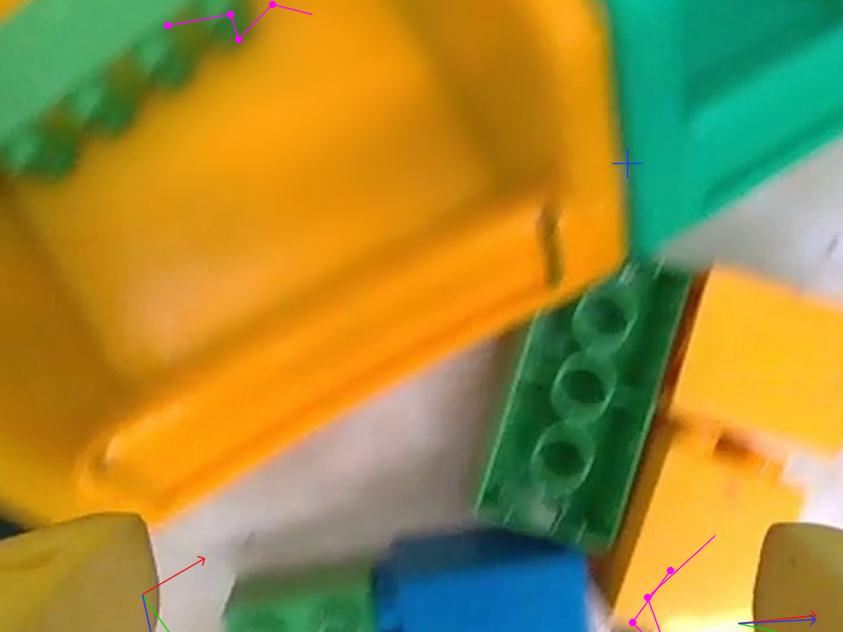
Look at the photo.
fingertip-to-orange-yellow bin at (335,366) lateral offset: Left by 23 millimetres.
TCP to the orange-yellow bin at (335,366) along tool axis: 71 millimetres.
